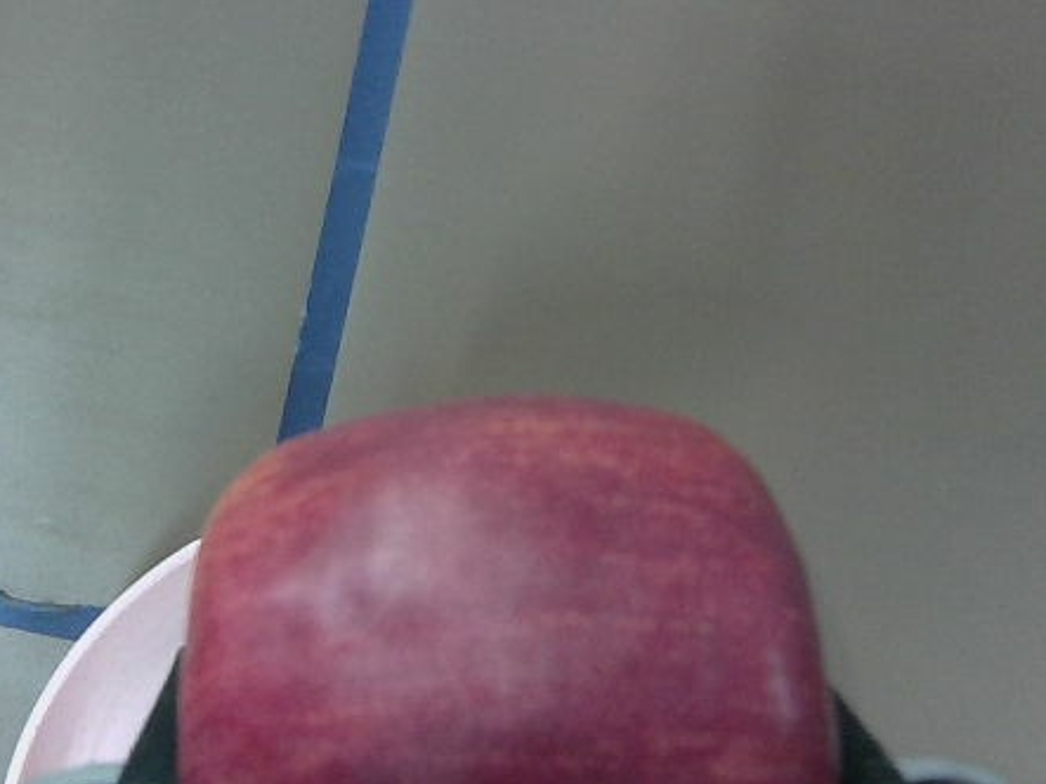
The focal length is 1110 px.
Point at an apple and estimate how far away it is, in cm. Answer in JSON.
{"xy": [508, 716], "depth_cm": 10.5}
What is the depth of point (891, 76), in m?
0.252
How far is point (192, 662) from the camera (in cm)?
12.1
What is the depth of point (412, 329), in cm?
26.0
